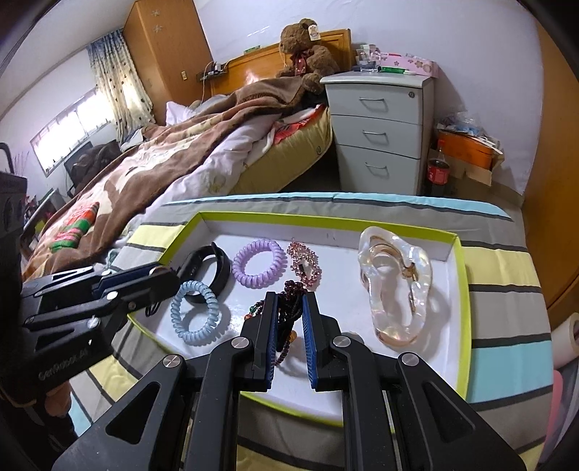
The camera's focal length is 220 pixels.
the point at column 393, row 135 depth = 0.697 meters.
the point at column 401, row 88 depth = 0.545 meters.
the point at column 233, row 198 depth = 0.317 meters.
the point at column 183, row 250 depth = 0.238 meters.
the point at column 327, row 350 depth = 0.075 meters.
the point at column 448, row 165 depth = 0.748 meters.
